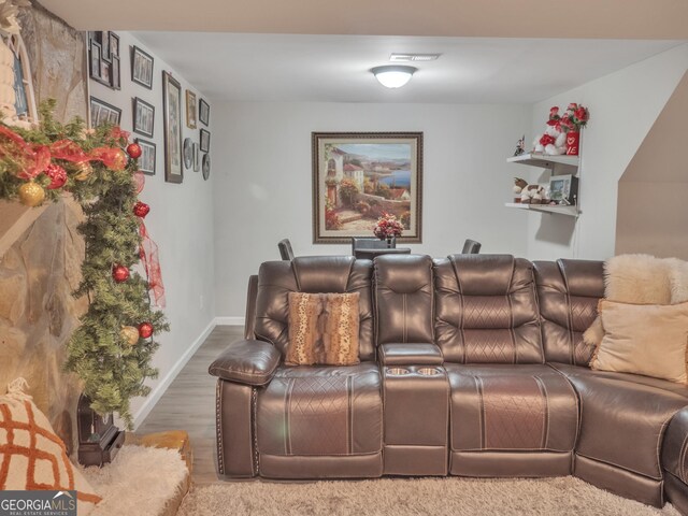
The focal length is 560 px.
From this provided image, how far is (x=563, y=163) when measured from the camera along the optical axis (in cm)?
518

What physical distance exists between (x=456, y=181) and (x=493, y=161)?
466 millimetres

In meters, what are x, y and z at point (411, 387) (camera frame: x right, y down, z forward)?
(0.33, 0.64, 2.76)

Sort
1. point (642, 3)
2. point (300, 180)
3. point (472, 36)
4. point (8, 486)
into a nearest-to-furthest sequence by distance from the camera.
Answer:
point (8, 486), point (642, 3), point (472, 36), point (300, 180)

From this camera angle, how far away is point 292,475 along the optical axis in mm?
2787

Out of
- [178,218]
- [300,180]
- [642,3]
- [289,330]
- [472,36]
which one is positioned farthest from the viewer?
[300,180]

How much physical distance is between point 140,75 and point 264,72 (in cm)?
114

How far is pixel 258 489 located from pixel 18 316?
4.50 ft

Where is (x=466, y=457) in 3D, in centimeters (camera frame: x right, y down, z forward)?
(60, 98, 277)

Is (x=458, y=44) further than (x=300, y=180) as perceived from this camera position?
No

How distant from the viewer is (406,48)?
144 inches

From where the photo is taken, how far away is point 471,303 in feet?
10.9

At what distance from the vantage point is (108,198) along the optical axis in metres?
2.11

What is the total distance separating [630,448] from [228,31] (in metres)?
2.66

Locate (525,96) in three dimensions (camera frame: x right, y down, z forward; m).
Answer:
(1.80, -1.61, 5.58)

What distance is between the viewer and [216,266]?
6.18 meters

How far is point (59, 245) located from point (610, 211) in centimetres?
379

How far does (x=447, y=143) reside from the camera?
6164mm

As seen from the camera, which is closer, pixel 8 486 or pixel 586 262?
pixel 8 486

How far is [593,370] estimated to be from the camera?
3039 mm

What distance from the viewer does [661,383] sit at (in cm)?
280

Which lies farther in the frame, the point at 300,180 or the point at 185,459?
the point at 300,180

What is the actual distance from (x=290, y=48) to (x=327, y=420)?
238 centimetres
